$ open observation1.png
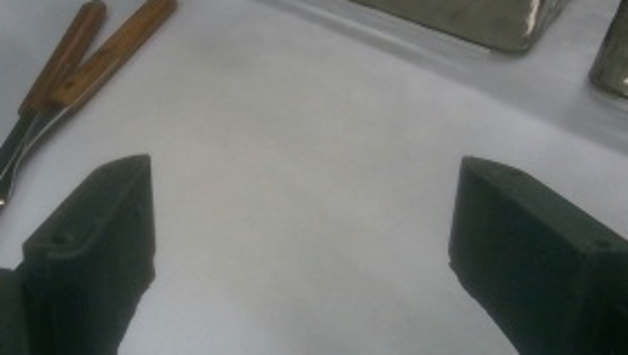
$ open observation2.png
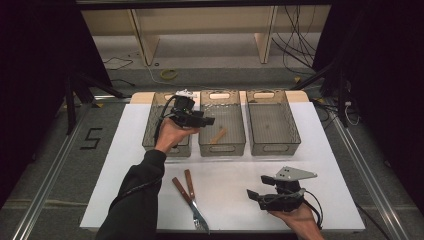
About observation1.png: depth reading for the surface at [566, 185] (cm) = 19
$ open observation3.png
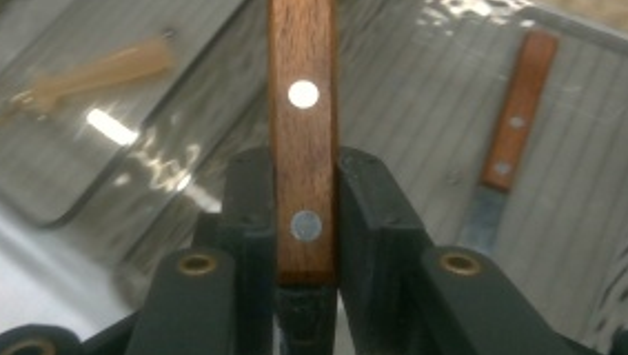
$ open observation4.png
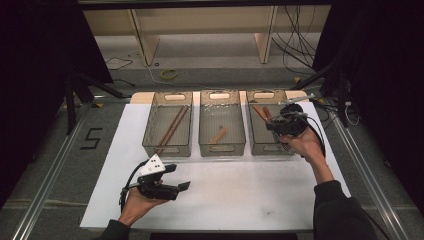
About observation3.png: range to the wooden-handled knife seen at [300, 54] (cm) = 9
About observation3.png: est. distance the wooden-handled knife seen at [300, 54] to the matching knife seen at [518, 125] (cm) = 19
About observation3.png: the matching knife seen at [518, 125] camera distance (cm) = 25
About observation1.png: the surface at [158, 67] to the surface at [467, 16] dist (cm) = 16
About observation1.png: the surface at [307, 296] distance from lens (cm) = 18
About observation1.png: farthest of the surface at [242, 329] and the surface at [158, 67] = surface at [158, 67]
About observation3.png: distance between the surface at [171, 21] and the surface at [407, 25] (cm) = 14
